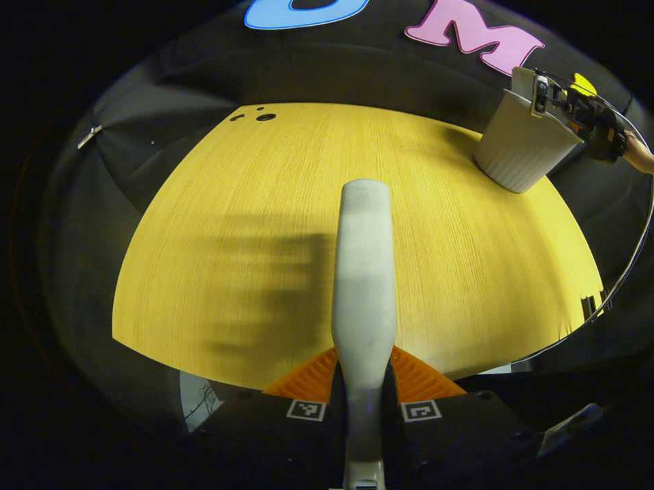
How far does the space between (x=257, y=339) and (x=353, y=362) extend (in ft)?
0.507

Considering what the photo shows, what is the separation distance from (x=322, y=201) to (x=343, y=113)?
15.03 inches

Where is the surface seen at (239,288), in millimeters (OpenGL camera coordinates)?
(-107, -57, -244)

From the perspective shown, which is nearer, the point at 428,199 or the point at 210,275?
the point at 210,275

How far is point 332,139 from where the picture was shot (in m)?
0.412

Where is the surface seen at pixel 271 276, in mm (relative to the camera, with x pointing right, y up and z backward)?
(-67, -42, -253)

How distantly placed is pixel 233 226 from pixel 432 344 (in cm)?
31.1

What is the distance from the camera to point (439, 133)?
472 mm

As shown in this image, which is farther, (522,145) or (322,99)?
(322,99)

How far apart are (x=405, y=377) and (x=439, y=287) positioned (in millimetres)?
190

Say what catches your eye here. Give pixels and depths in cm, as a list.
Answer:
- broom (365, 272): 11.7 cm
- bare table (232, 204): 31.1 cm

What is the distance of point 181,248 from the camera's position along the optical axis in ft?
0.884

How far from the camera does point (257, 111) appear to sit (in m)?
0.505

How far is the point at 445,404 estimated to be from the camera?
0.179ft

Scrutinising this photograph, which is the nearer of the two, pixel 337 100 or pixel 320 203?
pixel 320 203

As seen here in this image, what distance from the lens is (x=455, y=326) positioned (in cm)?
22.0

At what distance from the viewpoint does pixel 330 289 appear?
0.805 feet

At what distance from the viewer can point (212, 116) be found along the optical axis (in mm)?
524
